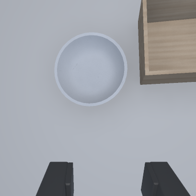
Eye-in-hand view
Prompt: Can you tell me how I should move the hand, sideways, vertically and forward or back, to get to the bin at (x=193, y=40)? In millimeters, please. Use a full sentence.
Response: Relative to the jaws and in their own frame, the bin at (x=193, y=40) is 101 millimeters to the right, 52 millimeters up and 144 millimeters forward.

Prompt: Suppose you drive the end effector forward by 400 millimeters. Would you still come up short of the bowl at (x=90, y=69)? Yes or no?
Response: No

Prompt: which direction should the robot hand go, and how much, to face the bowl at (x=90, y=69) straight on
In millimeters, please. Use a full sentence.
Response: In the plane at right angles to the fingers, the tool must move to align with the bowl at (x=90, y=69) by 7 millimeters to the left and 22 millimeters up.

